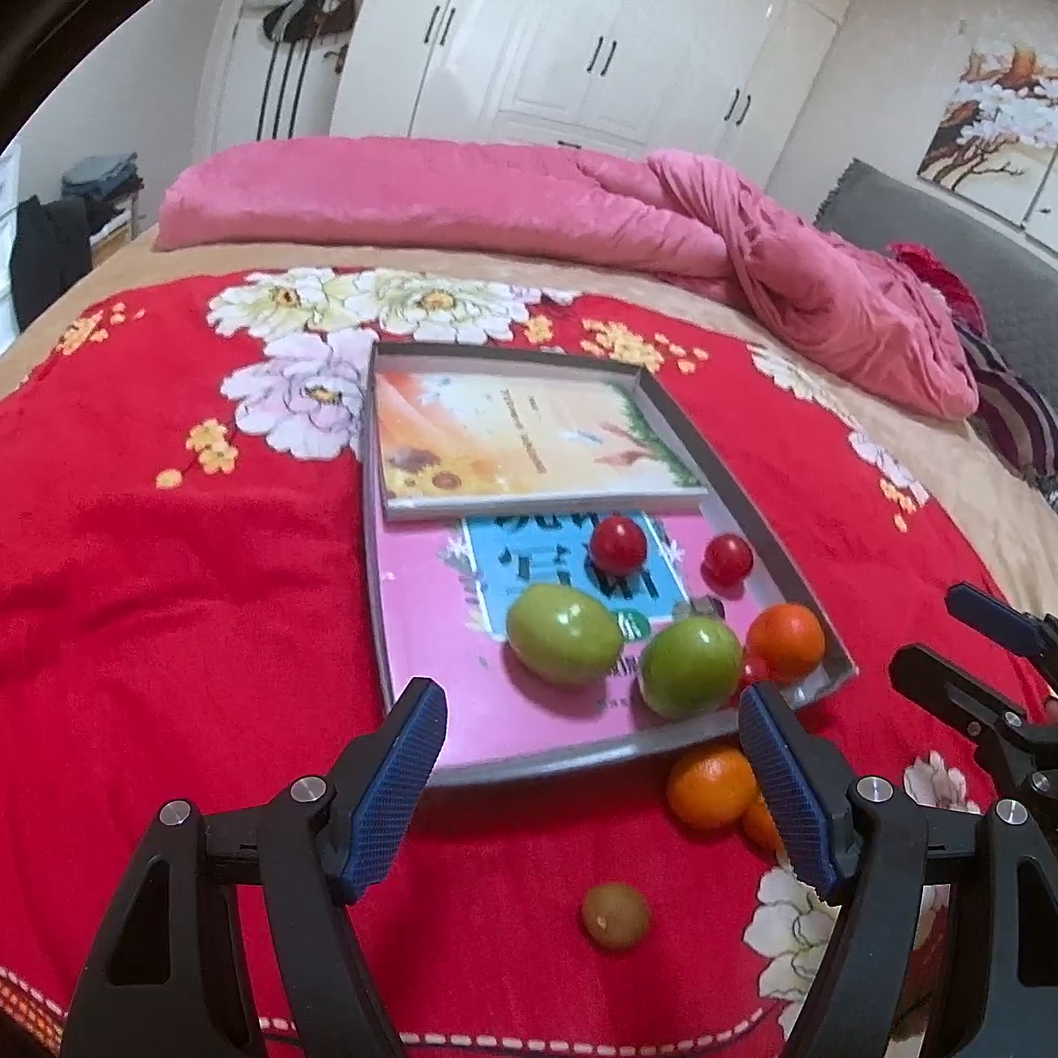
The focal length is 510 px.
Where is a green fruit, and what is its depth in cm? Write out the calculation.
Pixel: (564, 635)
Edge pixels: (514, 602), (612, 668)
Size in pixels = √((612 − 514)² + (668 − 602)²) = 118 px
Physical size ≈ 4.7 cm
Distance = focal length × physical size ÷ size in pixels = 510 × 4.7 ÷ 118 = 20.3 cm
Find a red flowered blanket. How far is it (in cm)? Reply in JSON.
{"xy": [214, 568], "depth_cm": 19.3}
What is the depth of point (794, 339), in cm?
68.3
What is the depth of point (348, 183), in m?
0.491
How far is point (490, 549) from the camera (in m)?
0.254
